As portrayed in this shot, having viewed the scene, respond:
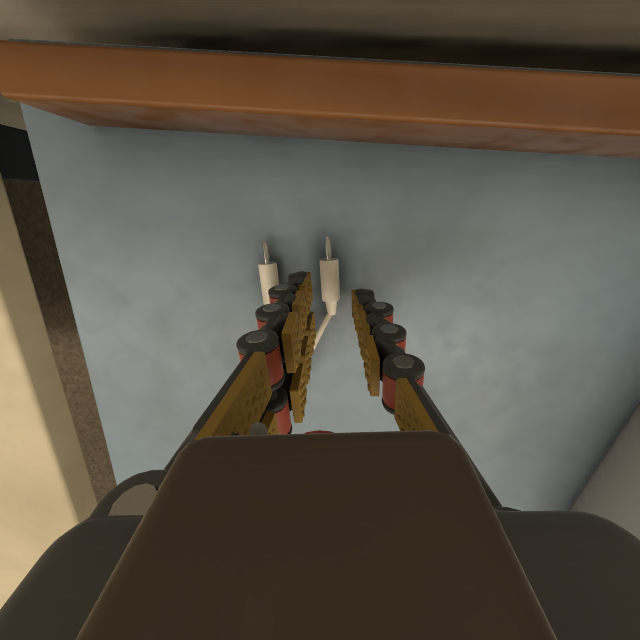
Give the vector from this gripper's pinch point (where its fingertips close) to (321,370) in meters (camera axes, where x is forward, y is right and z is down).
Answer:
(0.057, -0.006, 0.040)

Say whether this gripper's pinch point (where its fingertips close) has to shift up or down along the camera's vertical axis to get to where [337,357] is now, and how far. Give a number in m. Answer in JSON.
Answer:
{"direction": "down", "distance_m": 0.029}

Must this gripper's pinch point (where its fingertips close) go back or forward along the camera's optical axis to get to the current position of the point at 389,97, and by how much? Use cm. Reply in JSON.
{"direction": "back", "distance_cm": 4.7}

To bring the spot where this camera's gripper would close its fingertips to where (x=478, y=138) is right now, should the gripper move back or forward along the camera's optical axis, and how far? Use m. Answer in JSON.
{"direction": "back", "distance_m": 0.024}

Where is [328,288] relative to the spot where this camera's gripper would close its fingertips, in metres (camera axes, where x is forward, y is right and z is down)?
(0.022, -0.002, -0.019)

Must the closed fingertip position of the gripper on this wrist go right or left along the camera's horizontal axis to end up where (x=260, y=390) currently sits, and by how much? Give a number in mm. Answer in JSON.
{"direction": "left", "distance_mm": 26}

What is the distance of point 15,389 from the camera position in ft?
0.796

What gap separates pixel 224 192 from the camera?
0.601 ft

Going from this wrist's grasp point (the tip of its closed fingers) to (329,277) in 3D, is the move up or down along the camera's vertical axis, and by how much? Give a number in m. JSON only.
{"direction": "up", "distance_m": 0.026}

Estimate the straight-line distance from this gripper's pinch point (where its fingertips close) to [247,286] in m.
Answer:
0.070

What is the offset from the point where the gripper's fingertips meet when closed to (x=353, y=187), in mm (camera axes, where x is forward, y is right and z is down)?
(11, 13, -79)

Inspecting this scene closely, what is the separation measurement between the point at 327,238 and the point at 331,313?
0.160ft

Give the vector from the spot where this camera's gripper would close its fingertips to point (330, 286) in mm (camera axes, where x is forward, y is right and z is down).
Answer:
(21, -1, -20)

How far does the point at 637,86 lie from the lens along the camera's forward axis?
11.7 centimetres

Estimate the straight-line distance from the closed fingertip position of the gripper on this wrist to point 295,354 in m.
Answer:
0.059

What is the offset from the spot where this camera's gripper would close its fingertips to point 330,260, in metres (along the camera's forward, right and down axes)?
(0.016, -0.001, -0.036)

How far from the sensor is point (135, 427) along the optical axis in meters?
0.252

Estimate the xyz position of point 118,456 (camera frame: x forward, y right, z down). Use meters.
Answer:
(0.265, -0.179, 0.121)
